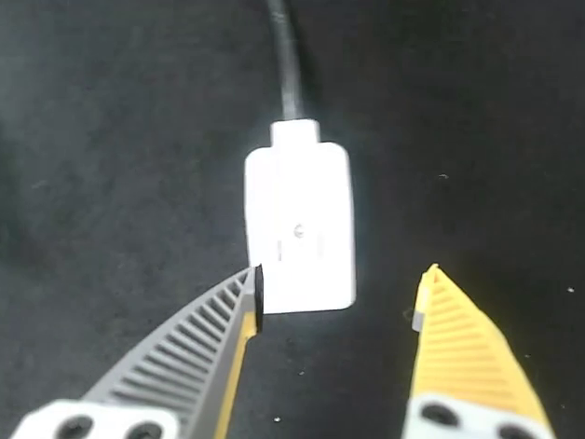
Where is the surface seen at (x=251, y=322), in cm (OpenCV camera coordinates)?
(-1.1, 2.7, 11.4)

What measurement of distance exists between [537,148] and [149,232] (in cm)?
12.9

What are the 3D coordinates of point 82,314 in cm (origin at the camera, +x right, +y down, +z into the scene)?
(-7.4, 3.4, 14.9)

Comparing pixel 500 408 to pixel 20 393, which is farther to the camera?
pixel 20 393

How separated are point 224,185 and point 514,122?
0.309 ft

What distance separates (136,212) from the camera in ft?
0.465

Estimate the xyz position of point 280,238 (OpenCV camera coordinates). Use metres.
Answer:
(-0.004, 0.006, 0.136)

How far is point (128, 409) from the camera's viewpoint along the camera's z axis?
0.241ft

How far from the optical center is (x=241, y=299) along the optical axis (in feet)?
0.360

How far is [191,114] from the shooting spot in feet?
0.443

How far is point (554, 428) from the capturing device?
0.156 m

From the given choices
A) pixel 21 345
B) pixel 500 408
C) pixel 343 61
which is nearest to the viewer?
pixel 500 408

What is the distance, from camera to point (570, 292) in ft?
0.480

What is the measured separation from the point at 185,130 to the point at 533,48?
110 millimetres

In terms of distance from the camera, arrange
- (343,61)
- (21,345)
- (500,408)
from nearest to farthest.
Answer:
(500,408), (343,61), (21,345)

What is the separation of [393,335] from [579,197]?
75 mm

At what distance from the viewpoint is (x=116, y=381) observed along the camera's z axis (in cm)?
8.3

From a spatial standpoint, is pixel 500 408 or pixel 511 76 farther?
pixel 511 76

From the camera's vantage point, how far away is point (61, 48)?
131 mm

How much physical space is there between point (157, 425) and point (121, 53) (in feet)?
0.360

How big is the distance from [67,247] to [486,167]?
0.142 m

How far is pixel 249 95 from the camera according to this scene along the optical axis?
13.4 cm

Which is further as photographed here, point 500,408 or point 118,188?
point 118,188
